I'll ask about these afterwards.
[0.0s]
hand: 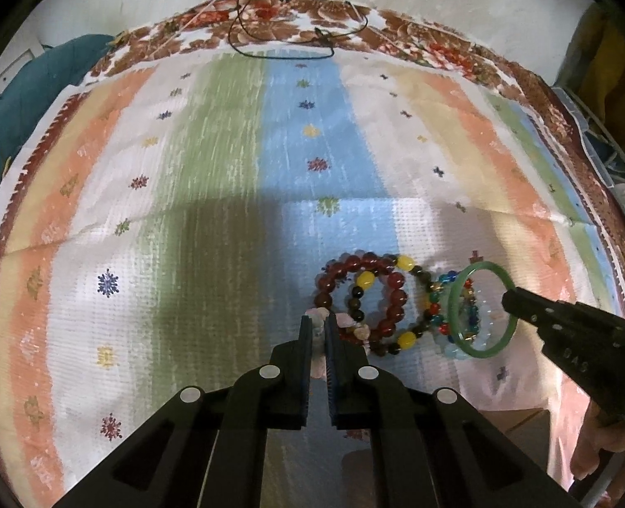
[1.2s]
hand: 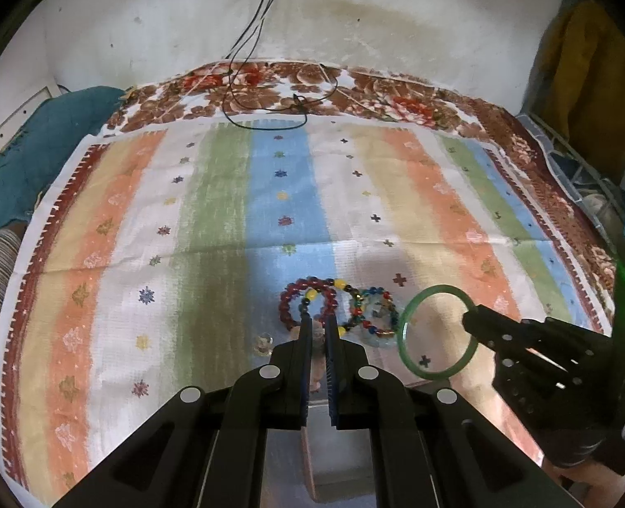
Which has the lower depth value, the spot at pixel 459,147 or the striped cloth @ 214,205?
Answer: the striped cloth @ 214,205
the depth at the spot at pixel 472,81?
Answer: ~0.738 m
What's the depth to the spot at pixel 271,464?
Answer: ~0.184 m
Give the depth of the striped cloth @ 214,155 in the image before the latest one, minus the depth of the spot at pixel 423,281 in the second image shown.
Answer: -0.098 m
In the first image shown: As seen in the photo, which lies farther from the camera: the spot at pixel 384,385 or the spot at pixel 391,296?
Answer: the spot at pixel 391,296
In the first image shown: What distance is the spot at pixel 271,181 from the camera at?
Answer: ~0.226 m
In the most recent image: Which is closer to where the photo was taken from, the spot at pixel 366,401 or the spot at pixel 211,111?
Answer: the spot at pixel 366,401
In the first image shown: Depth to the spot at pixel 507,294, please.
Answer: ~0.155 m
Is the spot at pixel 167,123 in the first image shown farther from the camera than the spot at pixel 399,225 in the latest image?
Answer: no
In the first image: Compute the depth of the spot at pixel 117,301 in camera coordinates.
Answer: ~0.157 m
